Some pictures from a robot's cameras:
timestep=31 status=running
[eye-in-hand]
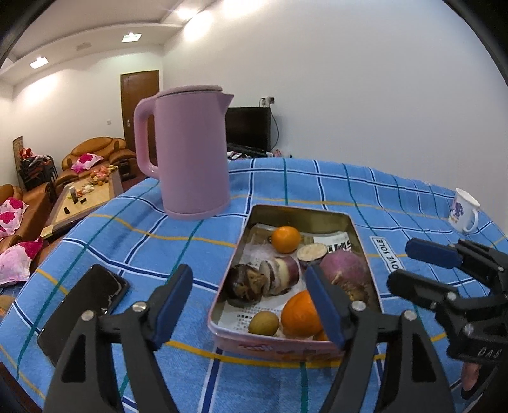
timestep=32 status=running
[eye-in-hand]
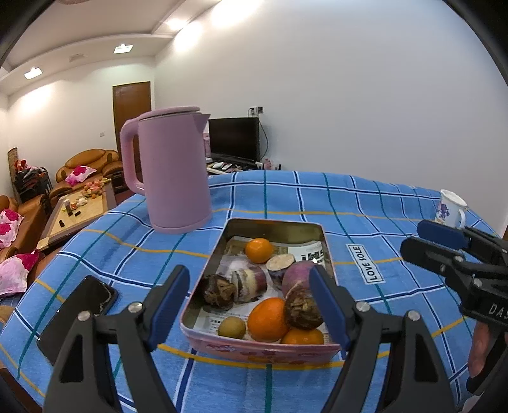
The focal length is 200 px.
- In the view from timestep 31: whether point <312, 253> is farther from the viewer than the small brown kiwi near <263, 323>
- yes
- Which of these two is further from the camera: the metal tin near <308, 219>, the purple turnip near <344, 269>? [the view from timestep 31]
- the metal tin
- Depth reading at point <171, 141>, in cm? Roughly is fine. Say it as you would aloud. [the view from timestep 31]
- twenty-seven centimetres
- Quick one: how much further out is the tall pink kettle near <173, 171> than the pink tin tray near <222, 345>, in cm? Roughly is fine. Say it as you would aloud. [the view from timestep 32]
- seventeen centimetres
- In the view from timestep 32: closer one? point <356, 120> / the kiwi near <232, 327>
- the kiwi near <232, 327>
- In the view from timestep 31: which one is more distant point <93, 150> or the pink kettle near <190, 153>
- point <93, 150>
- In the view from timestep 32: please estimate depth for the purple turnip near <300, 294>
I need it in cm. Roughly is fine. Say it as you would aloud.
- fifteen centimetres
